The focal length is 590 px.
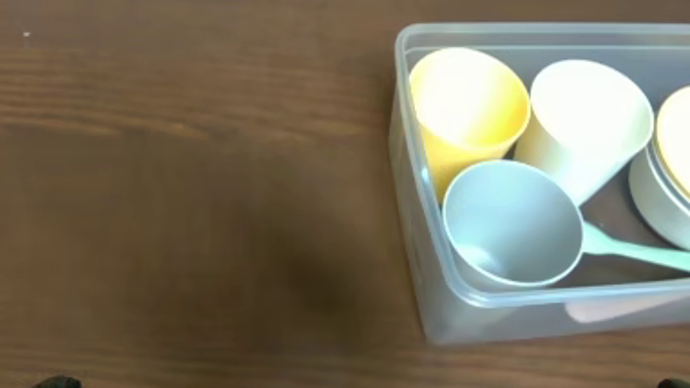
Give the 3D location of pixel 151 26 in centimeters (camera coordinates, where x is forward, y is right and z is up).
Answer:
(47.5, -15.5, 13.4)

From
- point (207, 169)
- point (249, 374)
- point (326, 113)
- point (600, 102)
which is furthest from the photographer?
point (326, 113)

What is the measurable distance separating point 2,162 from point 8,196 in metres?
0.029

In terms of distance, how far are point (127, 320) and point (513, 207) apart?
0.235 meters

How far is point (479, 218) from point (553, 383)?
4.29 inches

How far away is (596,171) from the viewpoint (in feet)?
1.140

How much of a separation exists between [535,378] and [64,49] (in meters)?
0.409

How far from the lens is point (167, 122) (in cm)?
42.5

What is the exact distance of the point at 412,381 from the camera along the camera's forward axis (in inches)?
13.46

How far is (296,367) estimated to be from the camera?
0.340 m

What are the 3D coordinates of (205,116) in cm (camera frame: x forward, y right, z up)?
(43.1, -10.1, 5.6)

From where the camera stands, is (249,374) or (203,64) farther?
(203,64)

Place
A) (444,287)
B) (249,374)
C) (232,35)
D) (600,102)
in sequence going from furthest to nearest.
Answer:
(232,35) > (600,102) > (249,374) > (444,287)

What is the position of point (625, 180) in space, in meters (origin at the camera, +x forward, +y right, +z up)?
(0.436, 0.211, 0.010)

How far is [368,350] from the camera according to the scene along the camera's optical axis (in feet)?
1.146

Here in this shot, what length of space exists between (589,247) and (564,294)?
0.131 metres

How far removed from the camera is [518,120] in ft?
1.145

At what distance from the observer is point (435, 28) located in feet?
1.189

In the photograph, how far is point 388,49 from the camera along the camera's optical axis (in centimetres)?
48.7

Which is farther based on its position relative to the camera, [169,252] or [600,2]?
[600,2]

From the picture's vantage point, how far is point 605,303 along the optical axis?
296 millimetres

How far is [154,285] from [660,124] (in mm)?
336

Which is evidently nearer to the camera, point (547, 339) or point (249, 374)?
point (249, 374)
